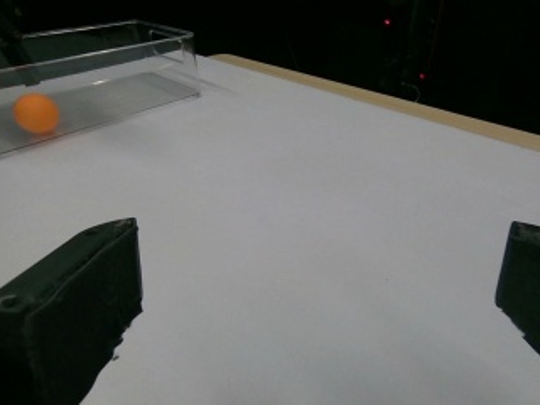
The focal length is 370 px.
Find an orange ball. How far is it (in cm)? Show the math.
Position in the image: (36, 113)
Edges: (36, 93), (36, 134)
Span in pixels = 134 − 93 = 41 px
Real span ≈ 4.3 cm
Distance from the camera = focal length × real span ÷ span in pixels = 370 × 4.3 ÷ 41 = 38.8 cm
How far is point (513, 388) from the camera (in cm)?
16.9
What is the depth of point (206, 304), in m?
0.21
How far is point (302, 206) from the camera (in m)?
0.29
